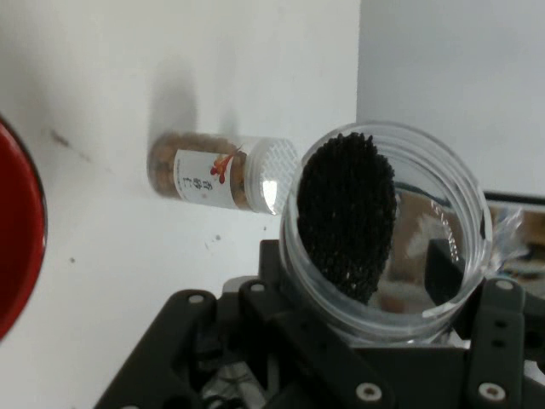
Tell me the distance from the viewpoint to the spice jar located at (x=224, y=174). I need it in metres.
0.409m

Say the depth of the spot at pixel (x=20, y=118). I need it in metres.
0.346m

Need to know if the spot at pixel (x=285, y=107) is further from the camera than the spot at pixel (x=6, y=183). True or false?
true

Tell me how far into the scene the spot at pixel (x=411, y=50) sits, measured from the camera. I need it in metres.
0.924m

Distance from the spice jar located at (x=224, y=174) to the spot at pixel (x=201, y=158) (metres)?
0.028m

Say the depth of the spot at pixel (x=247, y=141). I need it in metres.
0.418m

